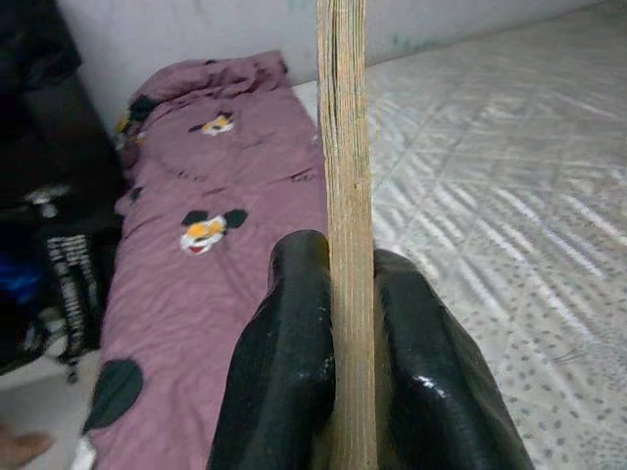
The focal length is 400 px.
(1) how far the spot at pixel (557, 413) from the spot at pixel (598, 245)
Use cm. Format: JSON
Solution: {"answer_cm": 28.0}
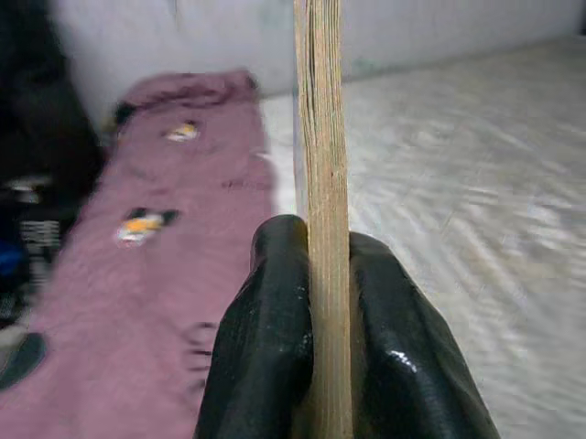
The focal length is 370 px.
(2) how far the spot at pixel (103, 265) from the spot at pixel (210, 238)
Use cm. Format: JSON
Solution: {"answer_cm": 20.3}
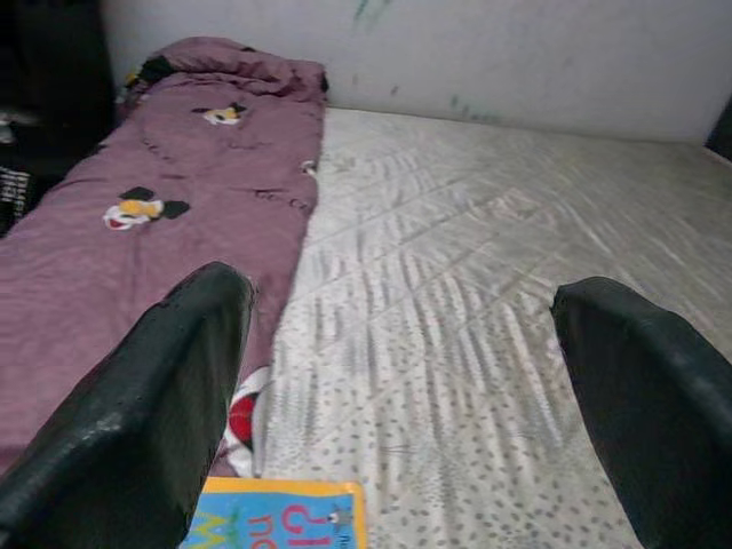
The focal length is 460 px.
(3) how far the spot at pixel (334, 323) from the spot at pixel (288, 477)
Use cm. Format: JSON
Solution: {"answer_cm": 23.0}
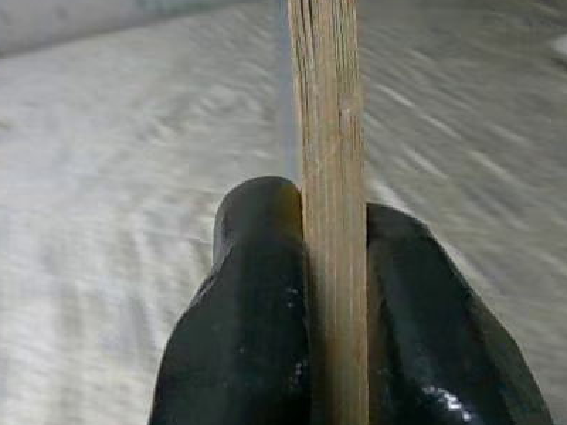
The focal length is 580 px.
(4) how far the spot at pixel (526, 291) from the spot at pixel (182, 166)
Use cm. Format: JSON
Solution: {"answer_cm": 49.1}
